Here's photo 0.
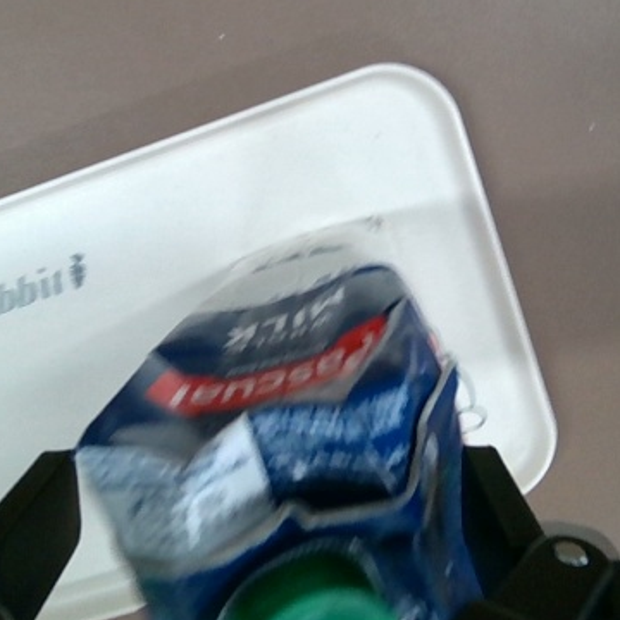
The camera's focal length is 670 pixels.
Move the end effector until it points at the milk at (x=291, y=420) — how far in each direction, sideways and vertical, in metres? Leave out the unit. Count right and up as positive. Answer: (0.006, 0.029)
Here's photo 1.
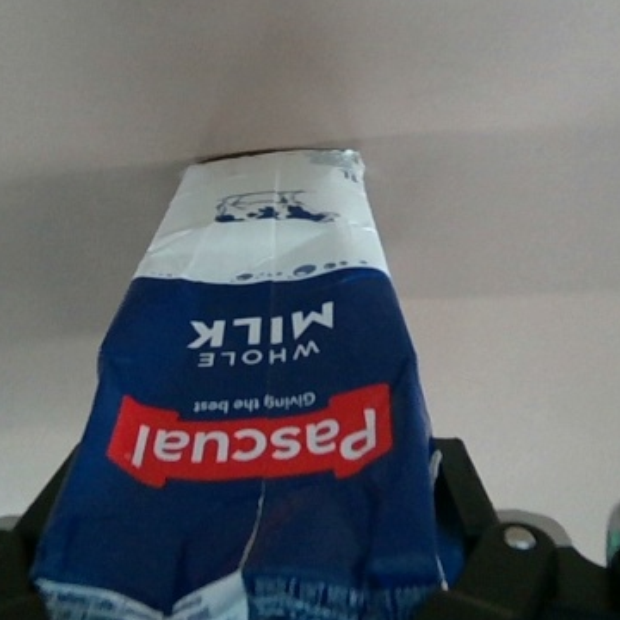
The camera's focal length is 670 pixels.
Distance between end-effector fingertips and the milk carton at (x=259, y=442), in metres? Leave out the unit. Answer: 0.048
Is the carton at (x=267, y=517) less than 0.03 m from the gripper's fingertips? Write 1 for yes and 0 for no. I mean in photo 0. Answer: 0
